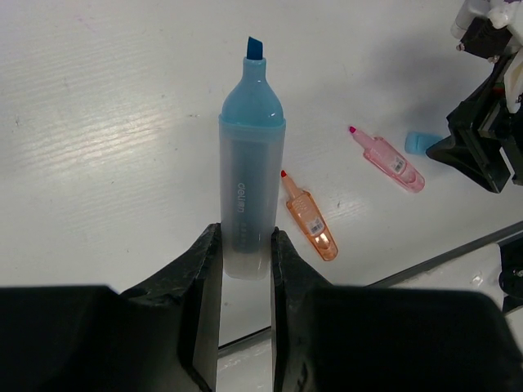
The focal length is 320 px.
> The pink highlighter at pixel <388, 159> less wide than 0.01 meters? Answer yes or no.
no
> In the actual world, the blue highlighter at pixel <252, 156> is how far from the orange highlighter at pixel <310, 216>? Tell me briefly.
Roughly 0.226 meters in a straight line.
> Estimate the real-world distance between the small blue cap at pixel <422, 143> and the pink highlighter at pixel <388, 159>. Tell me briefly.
Roughly 0.045 meters.
